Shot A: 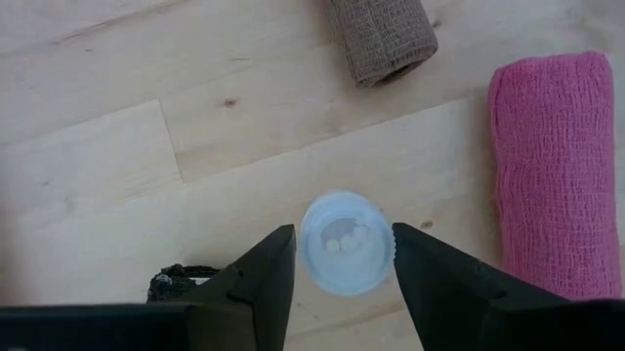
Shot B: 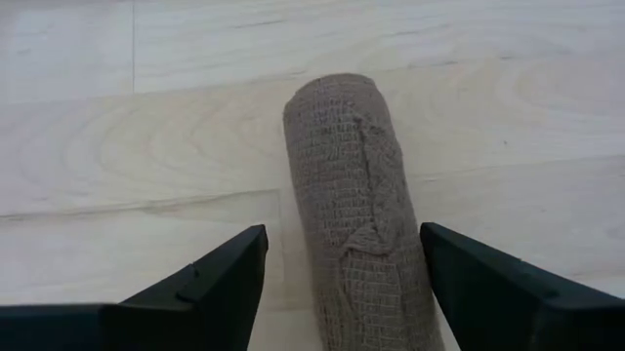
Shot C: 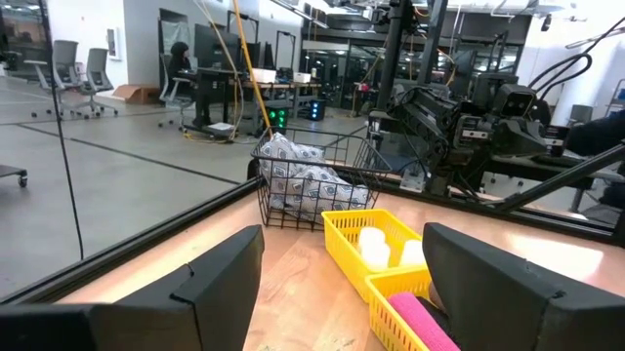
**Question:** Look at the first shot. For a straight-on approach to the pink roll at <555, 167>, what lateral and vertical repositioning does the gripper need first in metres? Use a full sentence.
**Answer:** Lining up the fingers on the pink roll at <555, 167> means moving them 0.085 m right and 0.017 m up.

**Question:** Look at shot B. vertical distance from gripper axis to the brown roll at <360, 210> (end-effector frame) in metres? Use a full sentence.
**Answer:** The up/down move of the end effector in its own frame that lines it up with the brown roll at <360, 210> is 0.014 m up.

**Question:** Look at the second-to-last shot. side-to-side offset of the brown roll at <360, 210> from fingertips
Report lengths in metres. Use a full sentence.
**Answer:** The lateral move that lines the hand up with the brown roll at <360, 210> is 0.004 m right.

